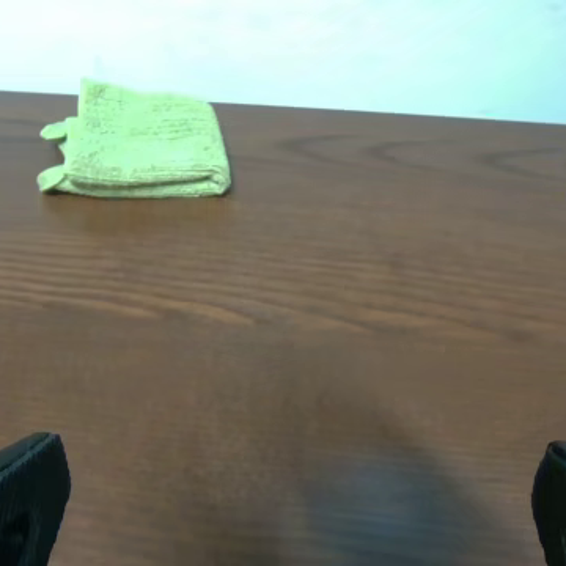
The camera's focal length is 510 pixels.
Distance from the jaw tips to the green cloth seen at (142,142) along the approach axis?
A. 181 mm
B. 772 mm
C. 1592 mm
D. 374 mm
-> D
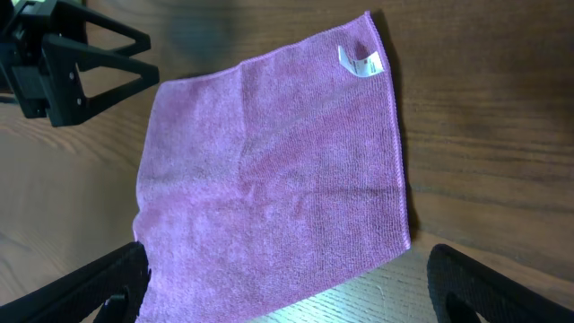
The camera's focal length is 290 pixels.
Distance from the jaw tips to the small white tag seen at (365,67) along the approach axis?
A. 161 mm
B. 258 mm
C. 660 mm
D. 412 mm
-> A
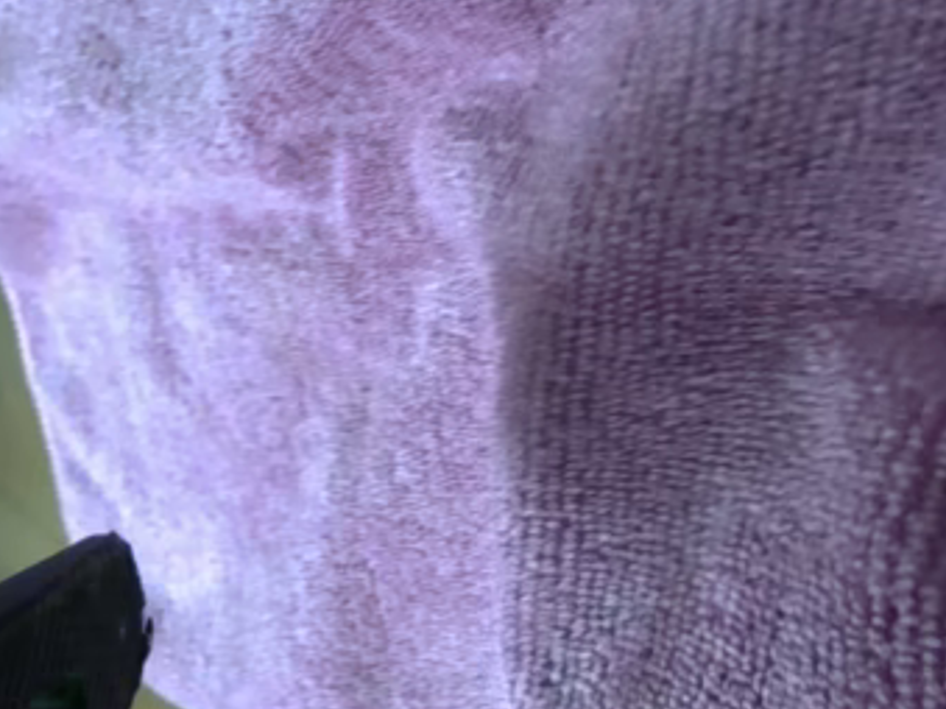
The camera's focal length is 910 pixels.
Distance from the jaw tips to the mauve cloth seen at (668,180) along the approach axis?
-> 9 mm
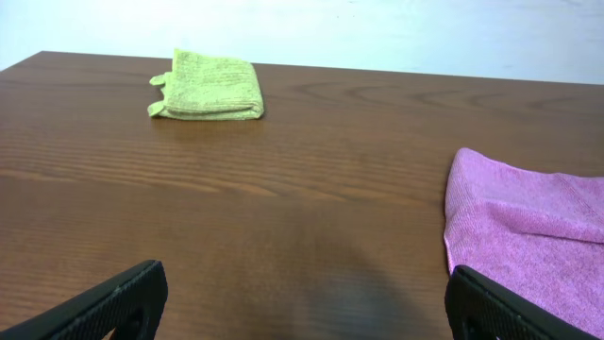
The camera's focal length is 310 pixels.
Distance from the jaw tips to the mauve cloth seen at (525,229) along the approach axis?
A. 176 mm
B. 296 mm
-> A
